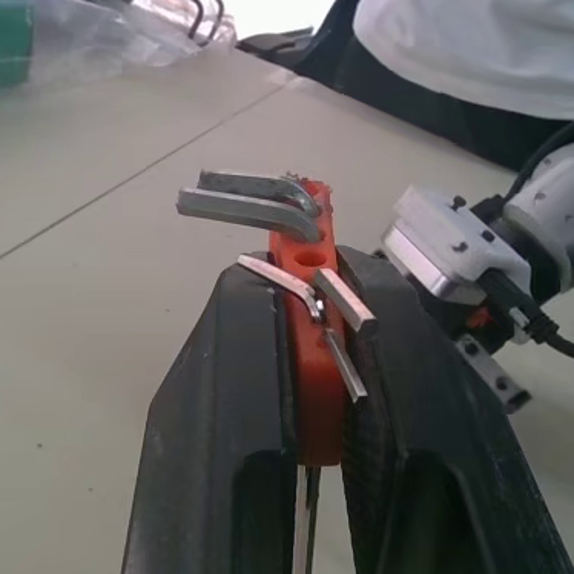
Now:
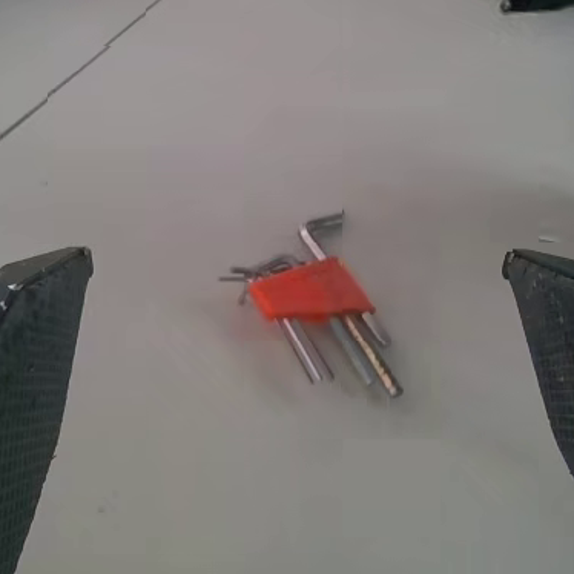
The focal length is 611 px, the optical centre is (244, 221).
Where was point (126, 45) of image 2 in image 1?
[157, 175]
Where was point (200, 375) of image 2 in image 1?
hidden
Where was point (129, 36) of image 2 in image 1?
[161, 168]
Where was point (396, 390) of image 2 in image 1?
hidden
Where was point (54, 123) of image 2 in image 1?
[94, 223]
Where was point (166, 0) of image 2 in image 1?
[194, 146]
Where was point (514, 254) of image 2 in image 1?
on the gripper
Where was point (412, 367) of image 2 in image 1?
hidden
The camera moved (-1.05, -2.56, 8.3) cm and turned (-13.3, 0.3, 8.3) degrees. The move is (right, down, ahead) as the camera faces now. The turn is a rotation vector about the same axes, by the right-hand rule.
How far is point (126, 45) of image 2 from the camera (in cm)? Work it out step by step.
Same point in image 1: (157, 175)
Lens distortion: small
With the camera's turn undone = (157, 175) rotated by (13.3, -0.3, -8.3) degrees = (133, 42)
Parallax in x = 133 - 126 = 7 px, too small to triangulate
Depth ~ 35.6 cm
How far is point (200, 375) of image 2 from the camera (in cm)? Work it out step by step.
Same point in image 1: hidden, so can't triangulate
Depth ~ 20.4 cm
